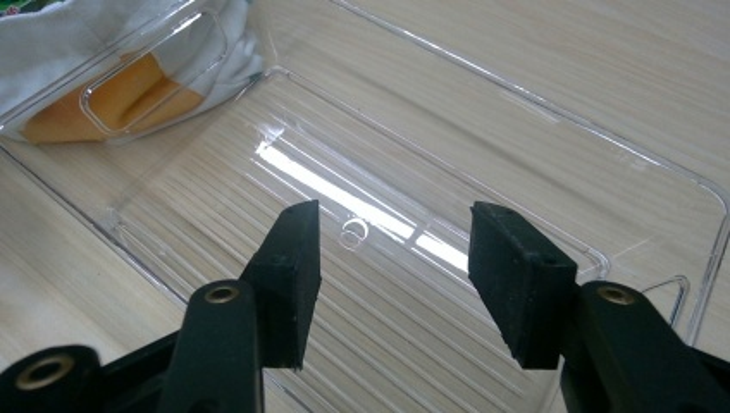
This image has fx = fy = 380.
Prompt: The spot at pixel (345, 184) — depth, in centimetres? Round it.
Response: 23 centimetres, roughly.

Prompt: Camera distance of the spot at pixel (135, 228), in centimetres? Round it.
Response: Estimated at 22 centimetres.

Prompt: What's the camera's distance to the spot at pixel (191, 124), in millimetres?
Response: Depth: 250 millimetres.

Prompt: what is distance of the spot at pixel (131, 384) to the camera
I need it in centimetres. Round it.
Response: Roughly 6 centimetres from the viewpoint.

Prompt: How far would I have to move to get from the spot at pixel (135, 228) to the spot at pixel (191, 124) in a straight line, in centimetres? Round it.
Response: roughly 8 centimetres

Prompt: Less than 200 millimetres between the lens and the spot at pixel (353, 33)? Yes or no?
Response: No

